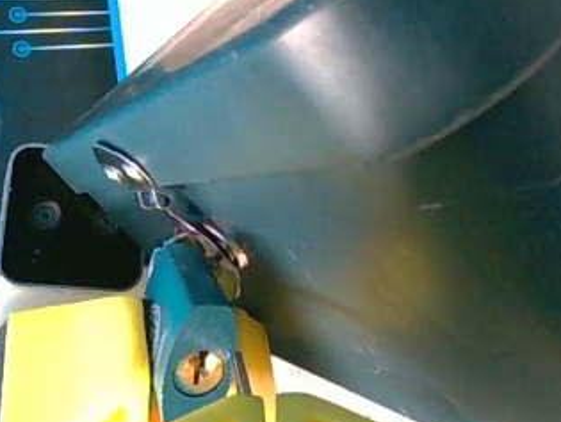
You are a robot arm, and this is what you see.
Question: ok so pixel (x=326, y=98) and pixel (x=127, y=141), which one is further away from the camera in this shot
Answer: Looks like pixel (x=127, y=141).

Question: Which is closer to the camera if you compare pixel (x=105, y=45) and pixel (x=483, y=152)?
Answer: Should be pixel (x=483, y=152).

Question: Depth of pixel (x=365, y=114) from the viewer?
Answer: Maybe 6.0 cm.

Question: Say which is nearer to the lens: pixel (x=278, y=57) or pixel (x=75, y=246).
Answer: Should be pixel (x=278, y=57).

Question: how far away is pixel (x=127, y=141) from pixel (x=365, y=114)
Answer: They're about 6.1 cm apart.

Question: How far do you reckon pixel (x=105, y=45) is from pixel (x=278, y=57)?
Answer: Close to 73.9 cm.

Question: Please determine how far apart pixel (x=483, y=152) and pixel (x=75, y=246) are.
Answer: They're about 16.4 cm apart.

